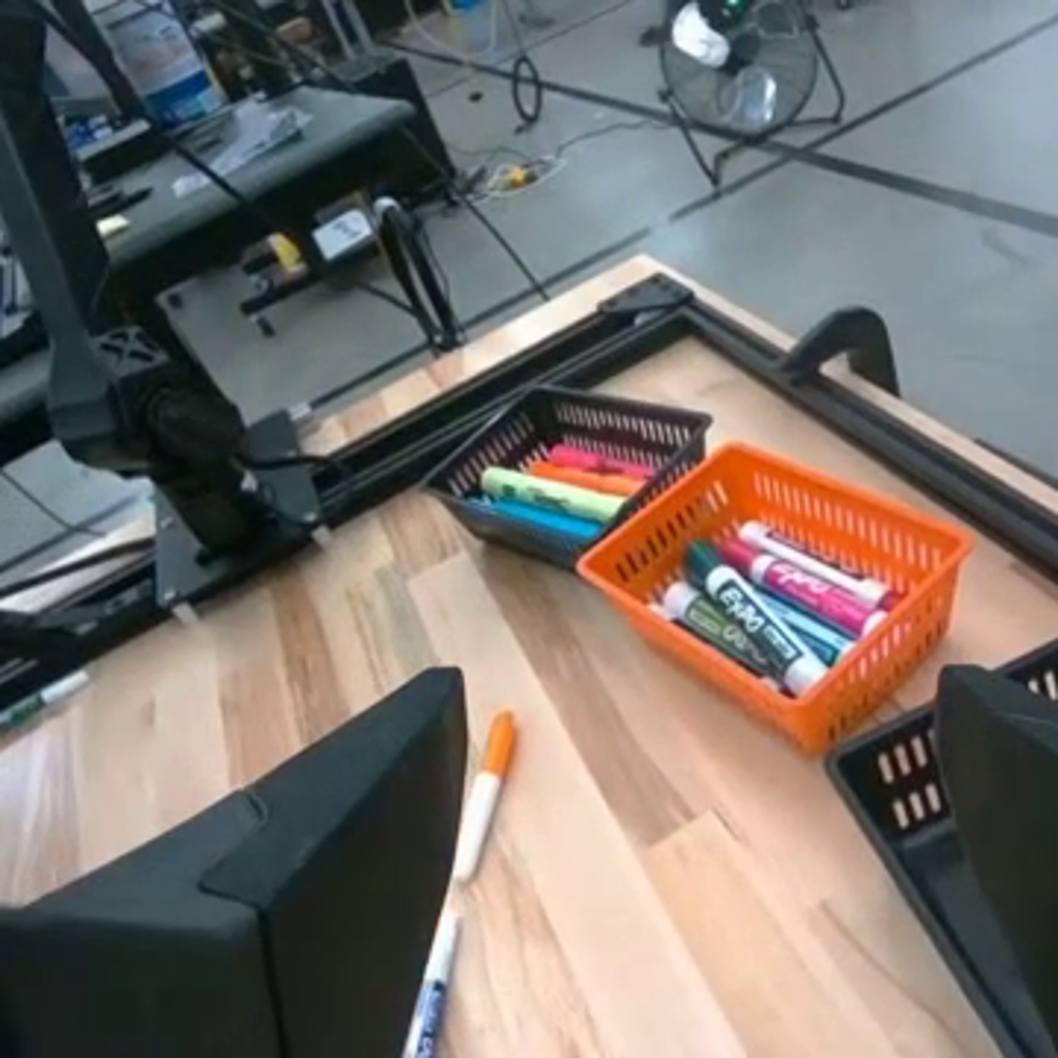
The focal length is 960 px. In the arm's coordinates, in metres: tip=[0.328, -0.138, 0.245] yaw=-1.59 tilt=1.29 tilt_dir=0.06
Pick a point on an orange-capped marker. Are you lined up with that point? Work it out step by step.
Orange-capped marker: at (504, 739)
Where the gripper would land, going straight down: below the picture
Offset right in the picture ≈ -0.137 m
Offset up in the picture ≈ 0.232 m
Picture right, in the arm's axes = (cos(yaw), sin(yaw)) = (cos(-1.59), sin(-1.59)) = (-0.019, -1.000)
Picture up, in the arm's axes = (-sin(yaw), cos(yaw)) = (1.000, -0.019)
Move = offset right × picture right + offset up × picture up = -0.137 × (-0.019, -1.000) + 0.232 × (1.000, -0.019) = (0.235, 0.133) m
Goal = tip + move = (0.328, -0.138) + (0.235, 0.133) = (0.563, -0.005) m
Distance to move = √(0.235² + 0.133²) = 0.270 m
Lined up (within 0.02 m)? 0.270 ≥ 0.02, so no
